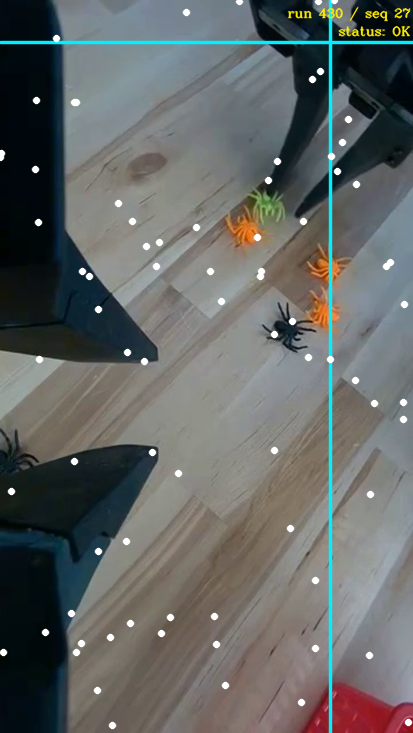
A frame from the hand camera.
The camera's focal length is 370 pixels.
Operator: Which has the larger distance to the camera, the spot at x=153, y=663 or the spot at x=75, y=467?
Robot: spot at x=153, y=663
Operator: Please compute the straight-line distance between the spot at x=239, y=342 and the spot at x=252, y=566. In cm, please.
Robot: 13.1
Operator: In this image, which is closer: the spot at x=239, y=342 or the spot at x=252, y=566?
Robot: spot at x=252, y=566
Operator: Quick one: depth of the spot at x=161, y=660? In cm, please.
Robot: 18.4
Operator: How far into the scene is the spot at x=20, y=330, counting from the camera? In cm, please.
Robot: 6.3
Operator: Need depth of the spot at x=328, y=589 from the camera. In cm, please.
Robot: 20.8
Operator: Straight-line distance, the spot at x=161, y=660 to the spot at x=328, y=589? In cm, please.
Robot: 9.7
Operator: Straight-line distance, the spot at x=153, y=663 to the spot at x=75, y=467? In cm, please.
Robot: 15.5
